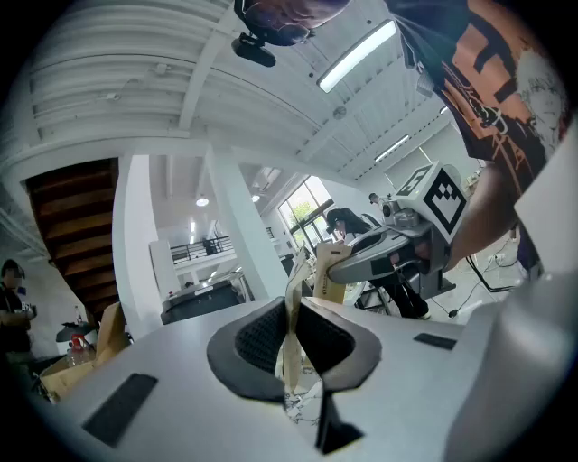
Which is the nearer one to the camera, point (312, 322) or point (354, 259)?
point (312, 322)

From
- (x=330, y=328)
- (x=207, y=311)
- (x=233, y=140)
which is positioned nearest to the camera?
(x=330, y=328)

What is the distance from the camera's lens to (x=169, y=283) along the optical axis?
4.120 feet

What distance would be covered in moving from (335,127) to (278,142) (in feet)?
2.95

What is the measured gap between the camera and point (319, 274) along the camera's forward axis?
6.91 inches

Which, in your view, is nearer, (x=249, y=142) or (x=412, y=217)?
(x=412, y=217)

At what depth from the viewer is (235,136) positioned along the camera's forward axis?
4.715ft

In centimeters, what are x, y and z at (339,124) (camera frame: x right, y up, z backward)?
(74.9, 160.2, -169.0)

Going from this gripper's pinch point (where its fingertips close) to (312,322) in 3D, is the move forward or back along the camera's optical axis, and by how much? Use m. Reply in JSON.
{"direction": "back", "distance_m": 0.026}

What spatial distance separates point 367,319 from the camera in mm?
63

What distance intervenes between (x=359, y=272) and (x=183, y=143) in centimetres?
161.9

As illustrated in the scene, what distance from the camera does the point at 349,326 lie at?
0.06 meters

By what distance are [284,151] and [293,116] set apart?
23.48 inches

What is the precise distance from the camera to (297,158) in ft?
7.42

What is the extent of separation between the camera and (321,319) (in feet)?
0.25

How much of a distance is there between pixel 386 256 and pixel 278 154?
7.064ft

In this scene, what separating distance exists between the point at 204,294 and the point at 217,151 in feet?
4.02

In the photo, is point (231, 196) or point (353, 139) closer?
point (231, 196)

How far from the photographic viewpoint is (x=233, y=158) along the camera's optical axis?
1.16 meters

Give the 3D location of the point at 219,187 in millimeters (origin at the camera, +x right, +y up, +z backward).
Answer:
(-584, 366, -1045)

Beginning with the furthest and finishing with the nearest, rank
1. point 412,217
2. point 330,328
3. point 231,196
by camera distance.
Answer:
point 231,196 → point 412,217 → point 330,328

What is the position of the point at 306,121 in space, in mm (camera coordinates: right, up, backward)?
(249, 1593, -1662)

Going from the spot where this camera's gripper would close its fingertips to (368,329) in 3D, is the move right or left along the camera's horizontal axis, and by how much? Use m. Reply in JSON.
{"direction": "right", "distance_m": 0.032}

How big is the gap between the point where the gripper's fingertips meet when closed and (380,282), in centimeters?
13.9

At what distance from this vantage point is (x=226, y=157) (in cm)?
112.0

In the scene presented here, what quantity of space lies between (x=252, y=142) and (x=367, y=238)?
1.99m

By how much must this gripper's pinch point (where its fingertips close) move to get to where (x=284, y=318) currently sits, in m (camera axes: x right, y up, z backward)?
(-0.012, -0.016, 0.012)
